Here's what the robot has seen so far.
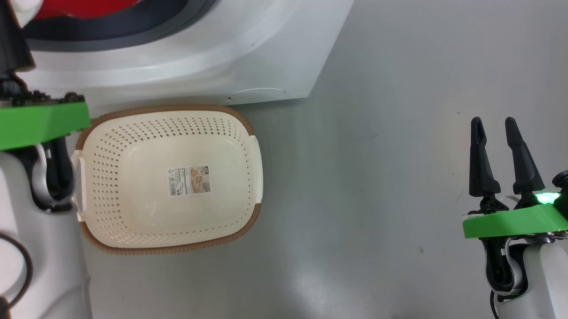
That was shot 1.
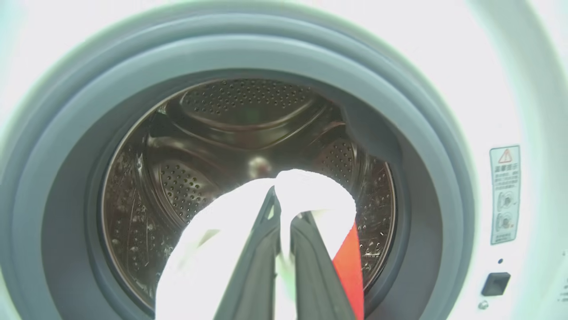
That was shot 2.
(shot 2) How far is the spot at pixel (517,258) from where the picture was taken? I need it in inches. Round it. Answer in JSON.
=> {"answer_in": 6}
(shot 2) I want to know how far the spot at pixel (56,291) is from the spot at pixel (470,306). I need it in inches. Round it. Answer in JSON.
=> {"answer_in": 13}
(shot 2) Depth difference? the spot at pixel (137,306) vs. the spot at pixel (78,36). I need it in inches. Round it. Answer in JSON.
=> {"answer_in": 4}
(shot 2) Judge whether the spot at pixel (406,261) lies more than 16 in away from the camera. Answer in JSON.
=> {"answer": false}
